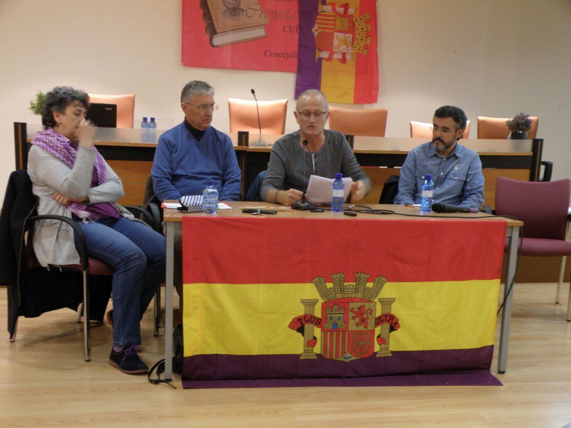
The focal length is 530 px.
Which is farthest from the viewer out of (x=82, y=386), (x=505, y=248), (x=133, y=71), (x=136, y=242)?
(x=133, y=71)

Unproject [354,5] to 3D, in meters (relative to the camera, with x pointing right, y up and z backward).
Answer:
(0.80, 2.43, -6.11)

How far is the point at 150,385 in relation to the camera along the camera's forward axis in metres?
2.03

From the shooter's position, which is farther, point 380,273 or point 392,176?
point 392,176

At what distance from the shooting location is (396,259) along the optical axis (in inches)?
82.4

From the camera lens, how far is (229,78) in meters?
6.06

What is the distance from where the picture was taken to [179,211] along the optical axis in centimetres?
208

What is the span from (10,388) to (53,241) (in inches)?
23.1

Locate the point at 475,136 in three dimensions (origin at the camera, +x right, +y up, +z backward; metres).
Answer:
(2.40, 0.98, -6.63)

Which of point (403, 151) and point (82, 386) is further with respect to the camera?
point (403, 151)

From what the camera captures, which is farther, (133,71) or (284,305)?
(133,71)

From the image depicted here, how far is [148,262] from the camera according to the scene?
238cm

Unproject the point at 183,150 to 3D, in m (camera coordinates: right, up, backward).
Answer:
(-0.55, 0.34, -2.81)

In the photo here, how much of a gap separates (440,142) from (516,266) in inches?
37.4

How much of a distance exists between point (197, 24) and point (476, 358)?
4.84 meters

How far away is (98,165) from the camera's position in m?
2.42

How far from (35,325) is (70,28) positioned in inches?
163

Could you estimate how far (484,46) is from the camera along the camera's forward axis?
6574mm

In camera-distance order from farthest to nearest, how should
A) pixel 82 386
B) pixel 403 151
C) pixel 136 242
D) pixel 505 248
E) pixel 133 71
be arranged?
1. pixel 133 71
2. pixel 403 151
3. pixel 505 248
4. pixel 136 242
5. pixel 82 386

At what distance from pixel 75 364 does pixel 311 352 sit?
100 cm

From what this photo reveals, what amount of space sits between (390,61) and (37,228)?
515cm

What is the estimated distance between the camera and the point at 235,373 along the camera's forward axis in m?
2.07

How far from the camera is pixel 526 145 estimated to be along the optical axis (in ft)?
13.2
